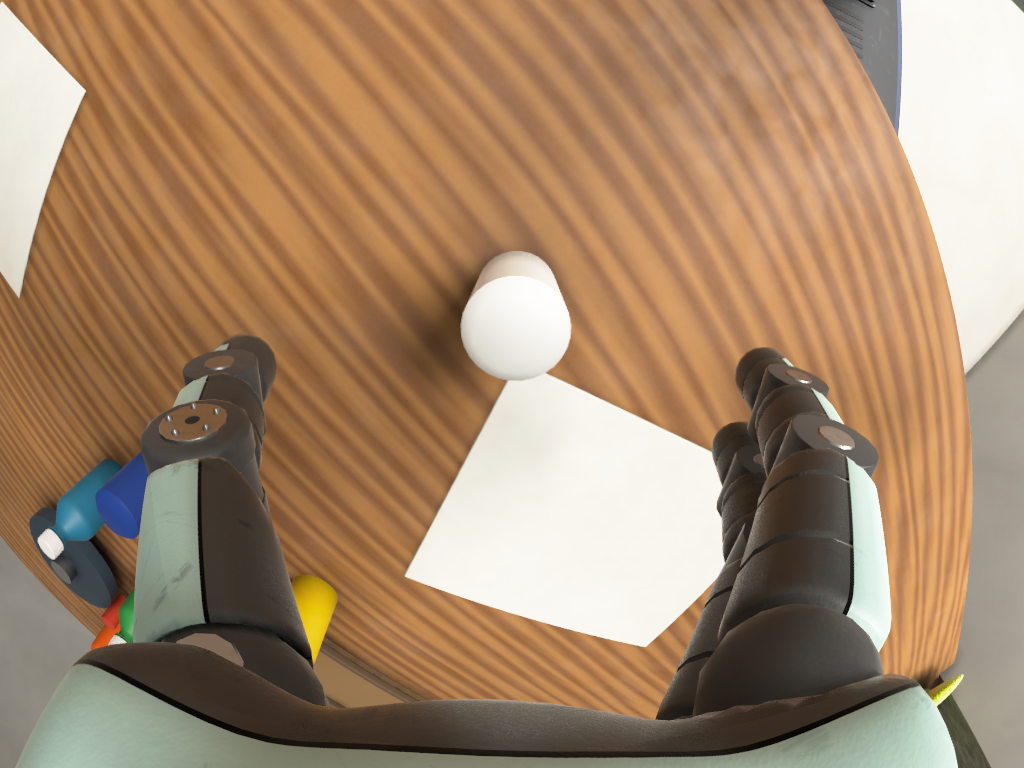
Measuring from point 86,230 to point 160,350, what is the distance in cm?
13.9

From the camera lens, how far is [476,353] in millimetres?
219

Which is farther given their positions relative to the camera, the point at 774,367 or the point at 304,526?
the point at 304,526

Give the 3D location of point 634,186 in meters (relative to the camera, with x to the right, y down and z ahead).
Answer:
(0.078, -0.125, 0.271)

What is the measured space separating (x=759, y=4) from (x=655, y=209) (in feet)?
0.584

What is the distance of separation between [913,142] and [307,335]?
150.1 centimetres

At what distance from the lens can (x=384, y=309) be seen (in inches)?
12.07

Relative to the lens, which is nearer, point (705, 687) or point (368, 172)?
point (705, 687)

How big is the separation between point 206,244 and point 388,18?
206 mm

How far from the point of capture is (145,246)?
284 mm

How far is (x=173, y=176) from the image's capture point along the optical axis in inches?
10.35

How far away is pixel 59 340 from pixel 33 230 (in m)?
0.118

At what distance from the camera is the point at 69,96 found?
0.719 ft

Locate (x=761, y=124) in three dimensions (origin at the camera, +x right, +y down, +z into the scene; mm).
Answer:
(168, -174, 249)

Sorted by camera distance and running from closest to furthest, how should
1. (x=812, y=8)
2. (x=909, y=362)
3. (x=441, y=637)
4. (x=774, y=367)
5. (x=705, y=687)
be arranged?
1. (x=705, y=687)
2. (x=774, y=367)
3. (x=812, y=8)
4. (x=909, y=362)
5. (x=441, y=637)

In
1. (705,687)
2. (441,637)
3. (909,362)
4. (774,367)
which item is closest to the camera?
(705,687)

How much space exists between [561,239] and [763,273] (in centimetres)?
14.7

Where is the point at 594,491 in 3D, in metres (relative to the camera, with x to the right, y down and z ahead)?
(0.066, 0.085, 0.360)

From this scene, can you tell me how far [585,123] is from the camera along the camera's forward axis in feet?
0.840

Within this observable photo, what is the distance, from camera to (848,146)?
24.8 cm

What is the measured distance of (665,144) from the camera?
25.9 cm

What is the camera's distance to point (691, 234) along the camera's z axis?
0.282 metres
